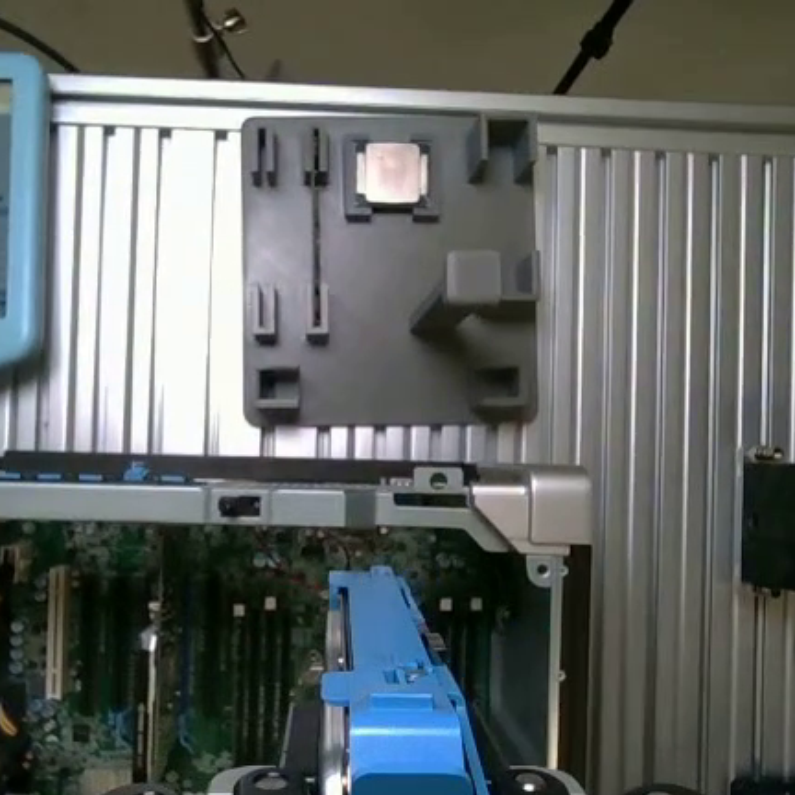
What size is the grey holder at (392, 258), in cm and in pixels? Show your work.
Actual span ≈ 21.6 cm
Edges: (390, 118), (392, 423)
Span in the image = √((392 - 390)² + (423 - 118)²) = 305 px
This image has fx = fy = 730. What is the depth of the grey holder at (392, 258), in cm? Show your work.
Depth = focal length · actual span / span in the image = 730 · 21.6 / 305 = 51.7 cm
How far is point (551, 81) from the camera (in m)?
1.398
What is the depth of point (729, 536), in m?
0.519
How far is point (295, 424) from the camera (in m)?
0.507
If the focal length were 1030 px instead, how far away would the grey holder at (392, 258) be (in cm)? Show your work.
Depth = focal length · actual span / span in the image = 1030 · 21.6 / 305 = 72.9 cm
